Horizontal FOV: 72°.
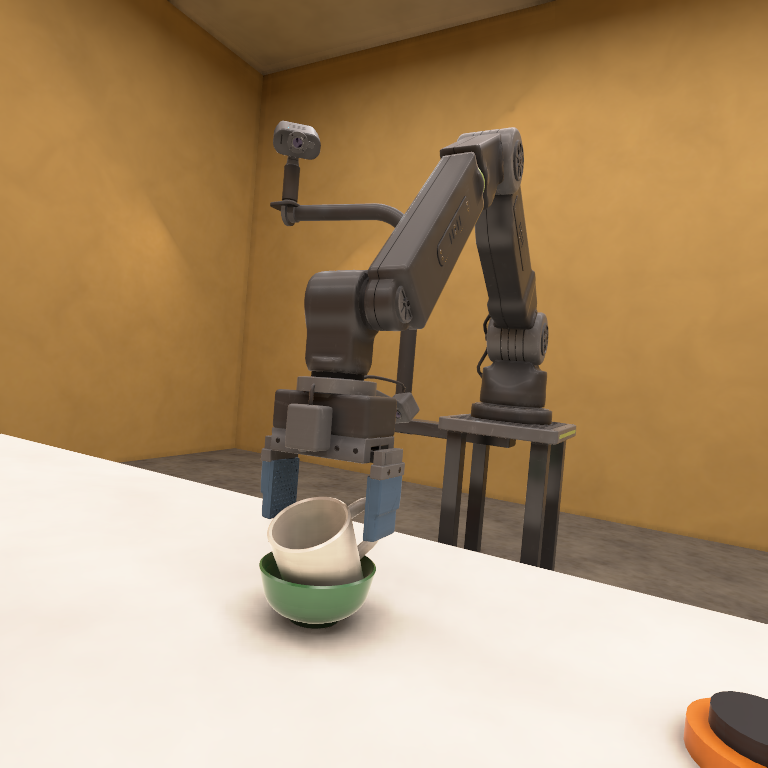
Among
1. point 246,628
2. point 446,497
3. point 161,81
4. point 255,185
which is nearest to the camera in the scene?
point 246,628

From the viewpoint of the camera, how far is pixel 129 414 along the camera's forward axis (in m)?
4.551

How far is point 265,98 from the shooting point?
5573 millimetres

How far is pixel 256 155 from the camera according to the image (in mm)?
5609

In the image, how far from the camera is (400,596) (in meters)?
0.508

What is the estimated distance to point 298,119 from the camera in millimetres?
5356

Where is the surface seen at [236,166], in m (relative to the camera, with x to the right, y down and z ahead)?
(-1.511, -2.228, 5.377)

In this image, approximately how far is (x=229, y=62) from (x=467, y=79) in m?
2.413

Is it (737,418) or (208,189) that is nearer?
(737,418)

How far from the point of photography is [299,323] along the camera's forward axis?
5306mm

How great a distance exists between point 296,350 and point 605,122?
10.906 ft

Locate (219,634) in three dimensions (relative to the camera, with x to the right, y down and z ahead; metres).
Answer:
(-0.129, 0.196, 0.411)

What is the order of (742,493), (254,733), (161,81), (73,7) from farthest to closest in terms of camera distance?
(161,81) → (73,7) → (742,493) → (254,733)

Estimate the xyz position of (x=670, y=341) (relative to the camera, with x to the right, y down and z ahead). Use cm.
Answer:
(203.3, -30.2, 372.4)

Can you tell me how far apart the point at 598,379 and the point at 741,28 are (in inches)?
99.89

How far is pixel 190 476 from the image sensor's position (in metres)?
4.207

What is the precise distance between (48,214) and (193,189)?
1412mm

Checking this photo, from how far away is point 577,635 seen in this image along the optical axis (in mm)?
459

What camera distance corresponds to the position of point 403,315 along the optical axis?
1.416 ft

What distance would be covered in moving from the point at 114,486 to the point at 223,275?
4853 mm

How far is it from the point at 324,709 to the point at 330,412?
20.5cm

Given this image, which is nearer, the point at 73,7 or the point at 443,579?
the point at 443,579

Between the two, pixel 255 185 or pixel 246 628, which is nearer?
pixel 246 628
